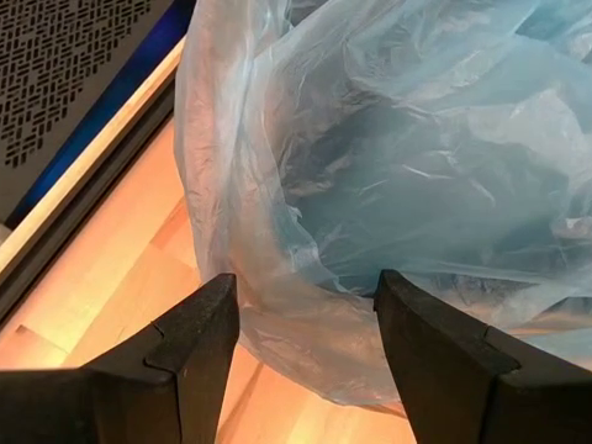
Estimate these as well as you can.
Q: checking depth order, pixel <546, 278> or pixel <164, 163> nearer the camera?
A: That would be pixel <546, 278>.
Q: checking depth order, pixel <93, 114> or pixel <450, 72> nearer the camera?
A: That would be pixel <450, 72>.
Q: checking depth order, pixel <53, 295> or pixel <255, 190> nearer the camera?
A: That would be pixel <255, 190>.
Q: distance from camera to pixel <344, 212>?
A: Maybe 11.2 centimetres.
